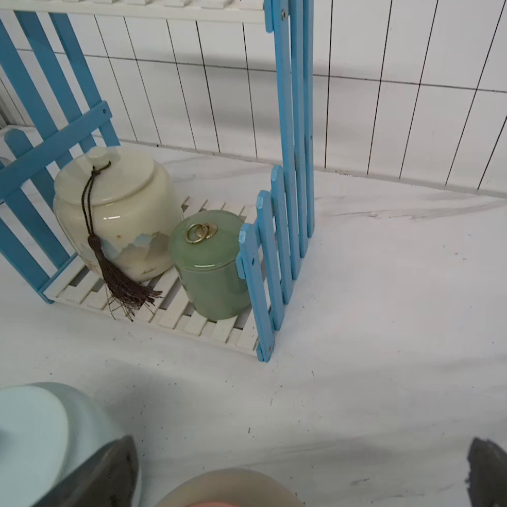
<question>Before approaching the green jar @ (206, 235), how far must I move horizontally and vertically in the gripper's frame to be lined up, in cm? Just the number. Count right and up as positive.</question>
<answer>[-10, -4]</answer>
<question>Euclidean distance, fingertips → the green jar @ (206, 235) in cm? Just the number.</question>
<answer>27</answer>
